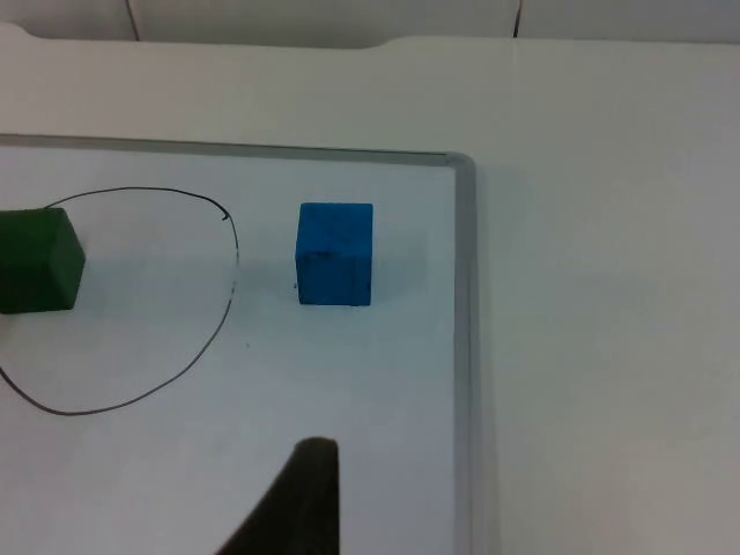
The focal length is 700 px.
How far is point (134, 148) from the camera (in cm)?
59.1
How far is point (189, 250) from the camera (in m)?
0.512
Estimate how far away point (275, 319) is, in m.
0.468
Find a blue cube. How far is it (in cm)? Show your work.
Location: (335, 253)
Endpoints: (332, 304), (335, 203)
Size in pixels = sqrt((335 - 332)^2 + (304 - 203)^2) = 101 px
Real size ≈ 6.7 cm
Depth = focal length * real size / size in pixels = 700 * 6.7 / 101 = 46.4 cm
